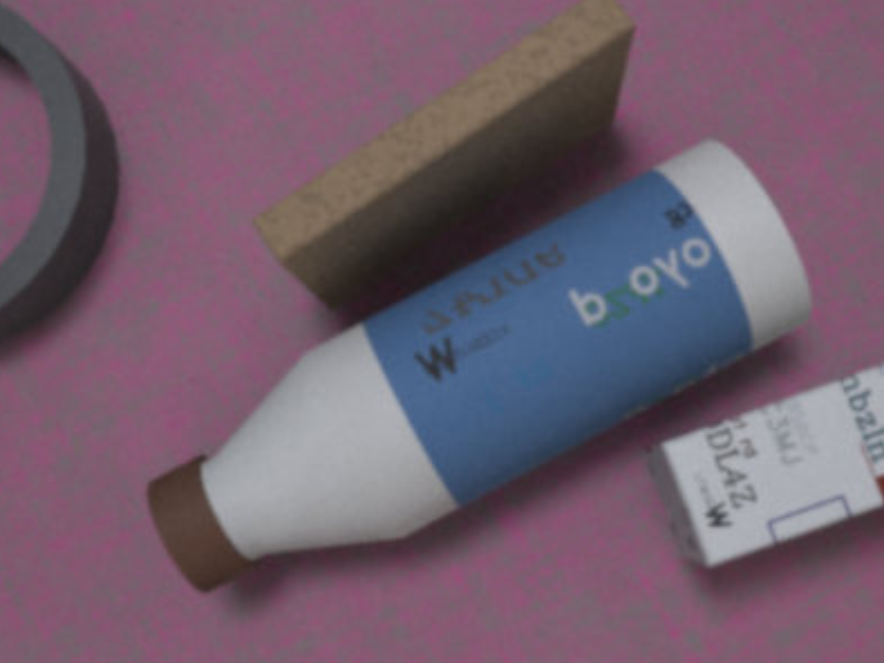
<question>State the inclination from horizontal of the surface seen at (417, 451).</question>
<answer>25 degrees</answer>
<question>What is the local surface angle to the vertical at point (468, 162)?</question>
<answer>0 degrees</answer>
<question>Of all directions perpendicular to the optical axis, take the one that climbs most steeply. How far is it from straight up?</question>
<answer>81 degrees</answer>
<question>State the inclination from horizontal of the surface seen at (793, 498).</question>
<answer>0 degrees</answer>
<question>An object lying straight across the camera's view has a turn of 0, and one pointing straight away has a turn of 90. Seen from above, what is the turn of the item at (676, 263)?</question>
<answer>28 degrees</answer>
